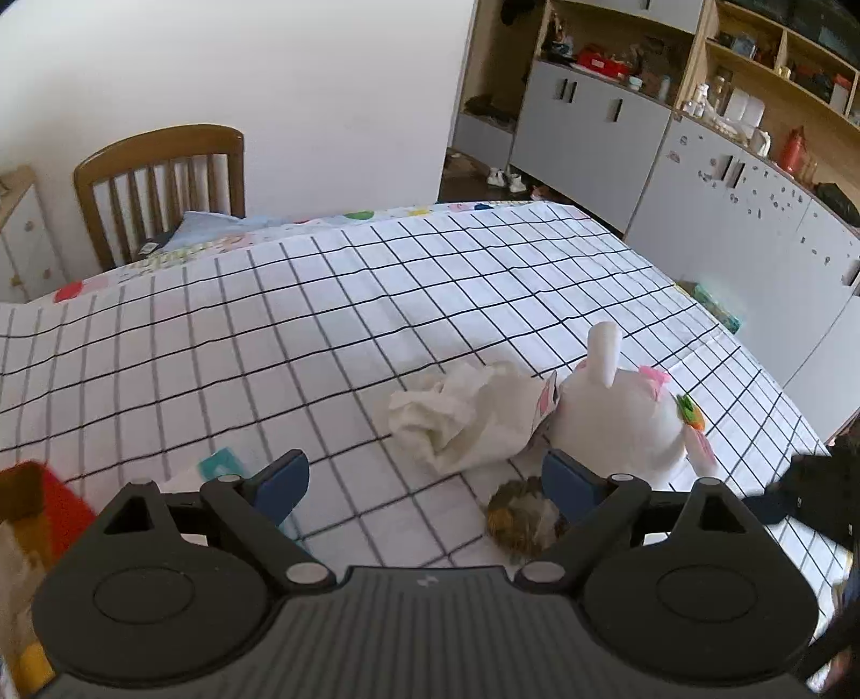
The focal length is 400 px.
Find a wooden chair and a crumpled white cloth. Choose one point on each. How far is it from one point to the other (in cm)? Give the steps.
Wooden chair: at (162, 188), depth ≈ 78.4 cm
Crumpled white cloth: at (468, 419), depth ≈ 25.7 cm
Offset in the image plane ≈ 83.5 cm
Depth offset = 78.4 − 25.7 = 52.7 cm
Straight-line distance = √(offset in the image plane² + depth offset²) = √(83.5² + 52.7²) = 98.7 cm
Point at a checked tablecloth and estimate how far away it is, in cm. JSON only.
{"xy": [323, 301], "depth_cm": 37.1}
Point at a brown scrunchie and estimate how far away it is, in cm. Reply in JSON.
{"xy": [522, 519], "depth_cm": 22.9}
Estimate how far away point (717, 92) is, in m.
1.347
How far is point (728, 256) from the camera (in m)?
1.521
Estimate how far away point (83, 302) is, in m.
0.315
